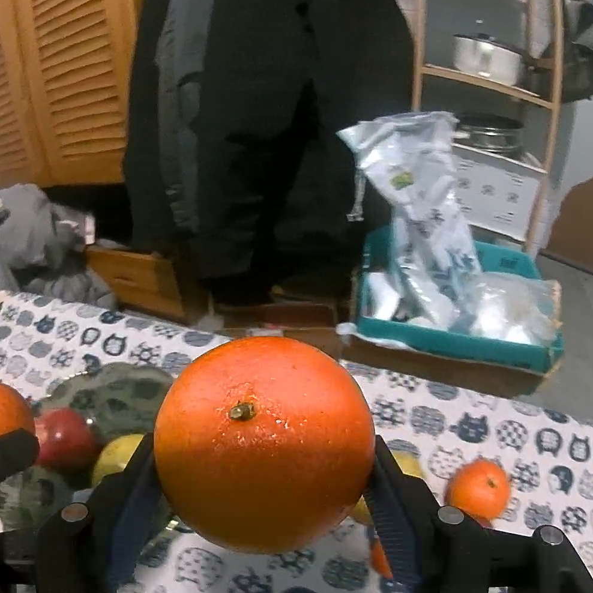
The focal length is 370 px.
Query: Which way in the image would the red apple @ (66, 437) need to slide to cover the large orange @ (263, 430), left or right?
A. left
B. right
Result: B.
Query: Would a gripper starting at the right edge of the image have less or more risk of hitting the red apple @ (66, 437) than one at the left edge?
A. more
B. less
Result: B.
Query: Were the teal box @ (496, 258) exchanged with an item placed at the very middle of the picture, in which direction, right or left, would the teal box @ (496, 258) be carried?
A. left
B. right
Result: A.
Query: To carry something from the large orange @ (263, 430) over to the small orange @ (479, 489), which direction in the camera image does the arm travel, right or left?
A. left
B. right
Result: B.
